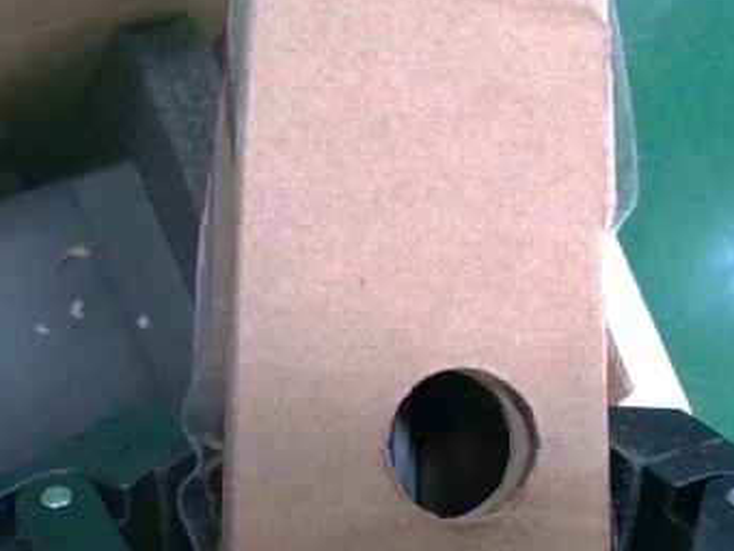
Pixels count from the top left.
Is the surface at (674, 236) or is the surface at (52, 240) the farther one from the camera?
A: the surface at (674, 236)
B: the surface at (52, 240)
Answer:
A: the surface at (674, 236)
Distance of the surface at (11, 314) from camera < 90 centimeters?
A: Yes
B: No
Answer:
A: Yes
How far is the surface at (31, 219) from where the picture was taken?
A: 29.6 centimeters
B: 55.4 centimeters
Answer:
B: 55.4 centimeters
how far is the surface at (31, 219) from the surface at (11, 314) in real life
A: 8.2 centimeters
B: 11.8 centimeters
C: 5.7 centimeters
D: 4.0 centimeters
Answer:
C: 5.7 centimeters
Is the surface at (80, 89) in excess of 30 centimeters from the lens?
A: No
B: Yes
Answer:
B: Yes
